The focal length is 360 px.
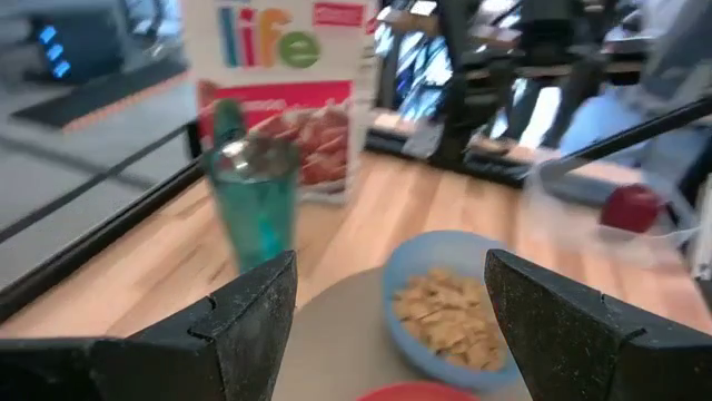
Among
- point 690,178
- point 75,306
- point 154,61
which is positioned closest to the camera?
point 75,306

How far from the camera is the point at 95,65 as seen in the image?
2.940 m

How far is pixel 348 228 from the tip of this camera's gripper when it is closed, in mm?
400

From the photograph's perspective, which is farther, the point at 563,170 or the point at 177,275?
the point at 563,170

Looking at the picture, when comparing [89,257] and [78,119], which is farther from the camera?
[78,119]

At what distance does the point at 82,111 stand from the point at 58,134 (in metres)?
0.326

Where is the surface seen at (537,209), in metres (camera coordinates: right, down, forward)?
(0.250, 0.008, 0.503)

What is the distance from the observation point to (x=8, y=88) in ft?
8.889

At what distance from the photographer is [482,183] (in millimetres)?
634

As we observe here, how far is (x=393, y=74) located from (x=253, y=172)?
179.2cm

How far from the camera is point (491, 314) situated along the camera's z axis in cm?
38.8

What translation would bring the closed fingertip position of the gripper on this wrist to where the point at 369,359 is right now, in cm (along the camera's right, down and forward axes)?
(0.0, 13.5, 24.7)

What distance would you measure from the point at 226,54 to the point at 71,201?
1.879 metres

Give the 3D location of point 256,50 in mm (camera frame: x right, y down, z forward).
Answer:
(-118, -176, 412)

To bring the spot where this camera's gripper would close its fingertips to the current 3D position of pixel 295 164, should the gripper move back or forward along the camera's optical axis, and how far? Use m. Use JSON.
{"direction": "forward", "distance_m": 0.236}

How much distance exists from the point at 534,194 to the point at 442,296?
0.748 ft

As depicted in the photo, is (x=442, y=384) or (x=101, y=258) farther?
(x=101, y=258)

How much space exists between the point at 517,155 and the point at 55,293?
0.719 m

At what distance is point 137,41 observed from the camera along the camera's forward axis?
348.5 centimetres

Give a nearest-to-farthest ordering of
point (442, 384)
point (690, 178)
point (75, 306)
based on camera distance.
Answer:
point (442, 384) → point (75, 306) → point (690, 178)

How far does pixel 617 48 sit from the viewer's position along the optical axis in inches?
13.42

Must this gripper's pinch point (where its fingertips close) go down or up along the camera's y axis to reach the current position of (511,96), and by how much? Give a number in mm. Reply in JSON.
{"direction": "up", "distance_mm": 142}

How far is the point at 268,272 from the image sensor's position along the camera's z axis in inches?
3.45

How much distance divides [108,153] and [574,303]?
261.2 cm

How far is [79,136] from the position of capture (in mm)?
2269

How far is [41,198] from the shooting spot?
1.776 m

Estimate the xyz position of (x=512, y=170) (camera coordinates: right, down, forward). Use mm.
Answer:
(269, -58, 632)
